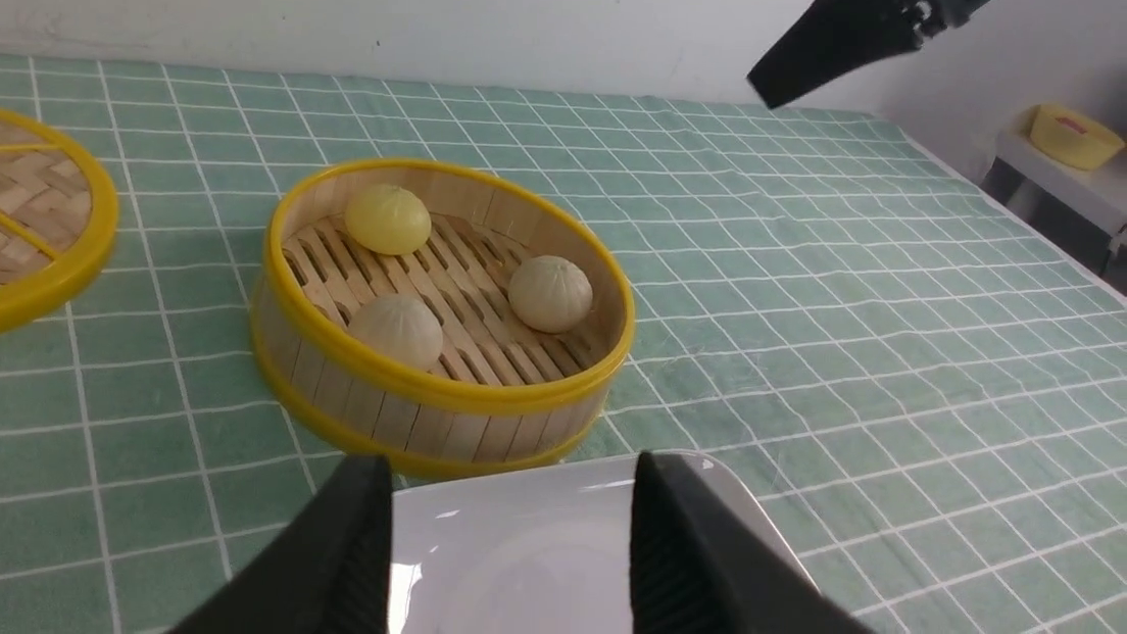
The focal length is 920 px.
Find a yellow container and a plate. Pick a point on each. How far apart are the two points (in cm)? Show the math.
Yellow container: at (1073, 135), depth ≈ 122.1 cm
Plate: at (516, 532), depth ≈ 45.5 cm
Offset across the image ≈ 82.6 cm
Depth offset = 122.1 − 45.5 = 76.6 cm
Straight-line distance = √(offset across the image² + depth offset²) = √(82.6² + 76.6²) = 112.7 cm
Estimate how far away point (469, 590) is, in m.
0.42
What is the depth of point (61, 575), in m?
0.38
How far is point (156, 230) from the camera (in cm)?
57.7
